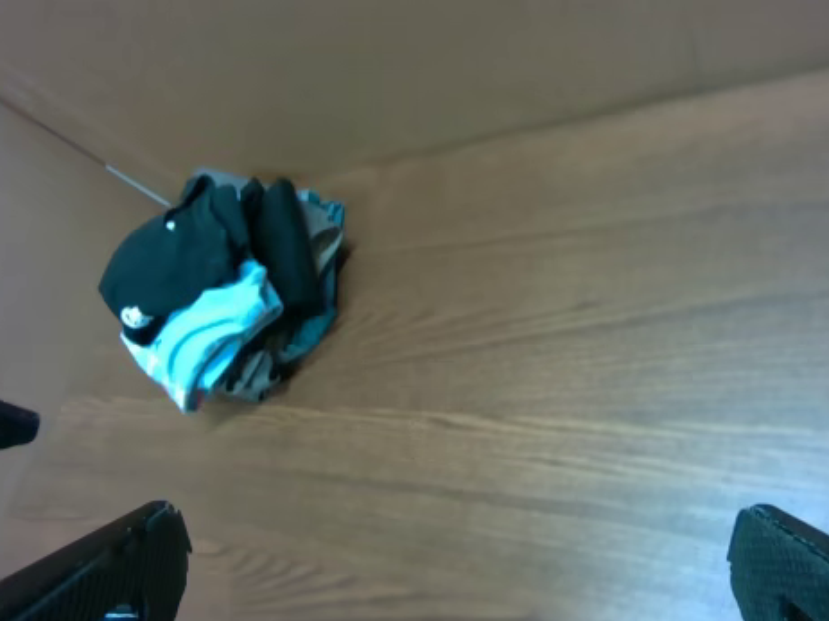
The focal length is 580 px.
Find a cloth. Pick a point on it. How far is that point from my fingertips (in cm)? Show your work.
Where the fingertips would meet: at (456, 534), depth: about 9.5 cm
Cloth: at (178, 257), depth: about 63.7 cm
Forward = object depth - fingertip depth = 63.7 - 9.5 = 54.2 cm
Right of the fingertips: about -30.6 cm
Down from the fingertips: about -10.4 cm
Straight-line distance = sqrt(forward^2 + right^2 + down^2) = sqrt(54.2^2 + (-30.6)^2 + (-10.4)^2) = 63.1 cm
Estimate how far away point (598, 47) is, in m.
0.611
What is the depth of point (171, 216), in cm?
67.3
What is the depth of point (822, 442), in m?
0.426
